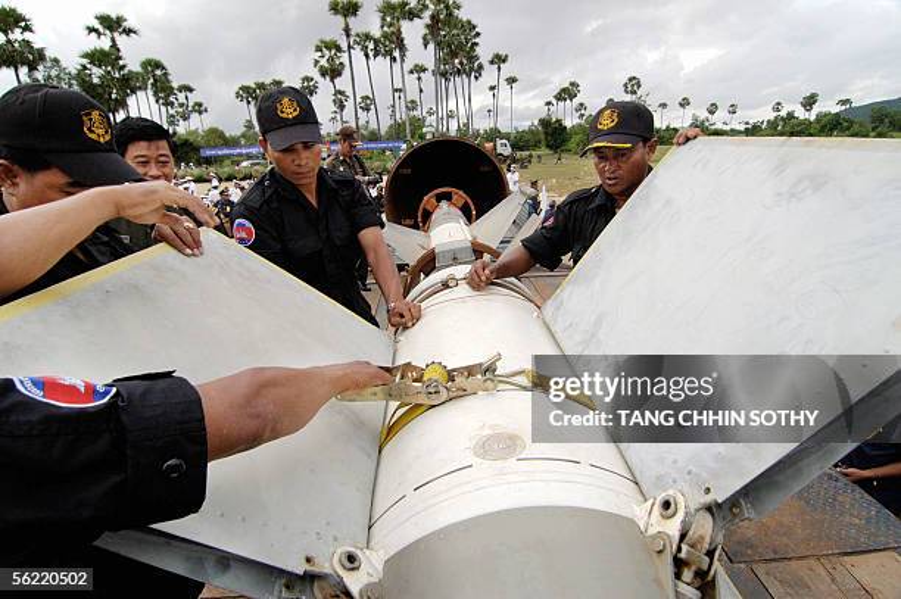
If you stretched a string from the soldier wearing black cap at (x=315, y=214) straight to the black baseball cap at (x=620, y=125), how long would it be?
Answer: Around 1.0 meters.
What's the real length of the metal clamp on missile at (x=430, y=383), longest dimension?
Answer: I make the metal clamp on missile at (x=430, y=383) about 0.3 meters.
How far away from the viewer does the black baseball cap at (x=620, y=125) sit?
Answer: About 1.9 meters from the camera.
